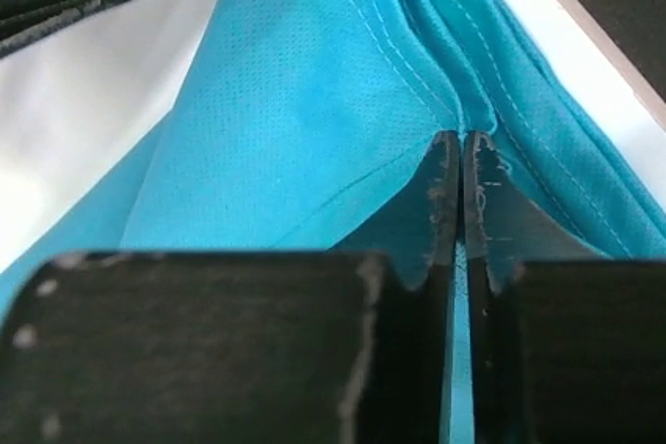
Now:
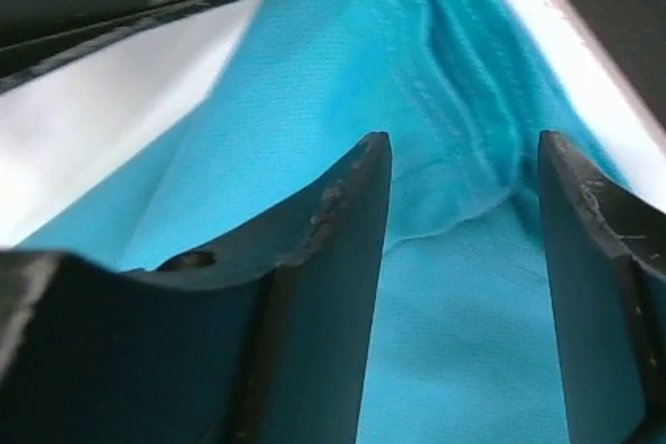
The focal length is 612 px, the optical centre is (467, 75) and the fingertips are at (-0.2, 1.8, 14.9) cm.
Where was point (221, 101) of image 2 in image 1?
[193, 95]
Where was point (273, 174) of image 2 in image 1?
[254, 169]
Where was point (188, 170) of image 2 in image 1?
[169, 168]
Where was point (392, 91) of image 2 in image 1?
[373, 76]
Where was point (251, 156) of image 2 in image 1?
[231, 150]
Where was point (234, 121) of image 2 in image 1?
[209, 115]
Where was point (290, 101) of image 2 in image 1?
[262, 92]
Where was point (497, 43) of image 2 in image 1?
[471, 16]
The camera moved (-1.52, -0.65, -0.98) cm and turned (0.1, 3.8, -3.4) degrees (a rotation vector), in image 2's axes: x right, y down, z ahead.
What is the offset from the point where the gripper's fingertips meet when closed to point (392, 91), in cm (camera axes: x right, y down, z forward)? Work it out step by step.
In image 1: (373, 76)
Lens distortion: small
With the camera's turn undone = (373, 76) rotated by (-0.1, -3.8, 3.4) degrees = (331, 70)
Disparity in x = 331 - 392 = -61 px
Pixels from centre = 331 - 467 = -136 px
Depth = (focal length * move right - pixels from centre * move ahead) / disparity = (612 * (-1.52) - (-136) * (-0.98)) / (-61) = (-930.24 - 133.28) / (-61) = -1063.52 / (-61) = 17.4 cm
Right of the camera = (x - centre x) * depth / focal length = (392 - 467) * 17.4 / 612 = -2.1 cm
Down from the camera = (y - centre y) * depth / focal length = (91 - 75) * 17.4 / 612 = 0.5 cm
Offset = (right, down, depth) - fingertips = (-2.1, 0.5, 17.4) - (-0.2, 1.8, 14.9) = (-1.9, -1.3, 2.5) cm
Between the fingers? no
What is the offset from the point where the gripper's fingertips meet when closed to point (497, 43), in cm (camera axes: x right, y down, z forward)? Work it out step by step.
In image 1: (471, 16)
Lens distortion: small
With the camera's turn undone = (471, 16) rotated by (-0.1, -3.8, 3.4) degrees = (434, 16)
Disparity in x = 434 - 497 = -63 px
Pixels from centre = 434 - 467 = -33 px
Depth = (focal length * move right - pixels from centre * move ahead) / disparity = (612 * (-1.52) - (-33) * (-0.98)) / (-63) = (-930.24 - 32.34) / (-63) = -962.58 / (-63) = 15.3 cm
Right of the camera = (x - centre x) * depth / focal length = (497 - 467) * 15.3 / 612 = 0.8 cm
Down from the camera = (y - centre y) * depth / focal length = (43 - 75) * 15.3 / 612 = -0.8 cm
Offset = (right, down, depth) - fingertips = (0.8, -0.8, 15.3) - (-0.2, 1.8, 14.9) = (1.0, -2.6, 0.4) cm
Between the fingers? no
